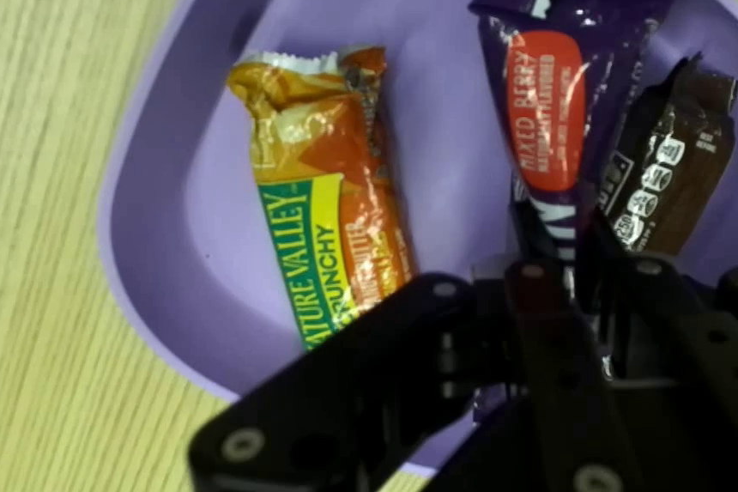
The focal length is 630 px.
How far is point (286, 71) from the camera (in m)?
0.173
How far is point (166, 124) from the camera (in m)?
0.180
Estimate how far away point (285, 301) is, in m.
0.222
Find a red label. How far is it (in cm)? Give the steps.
Position in the image: (544, 65)
Endpoints: (543, 30), (548, 190)
Size in the image = sqrt((548 - 543)**2 + (190 - 30)**2) = 160 px
Actual size ~ 3.6 cm
Distance from the camera = focal length * actual size / size in the image = 630 * 3.6 / 160 = 14.2 cm
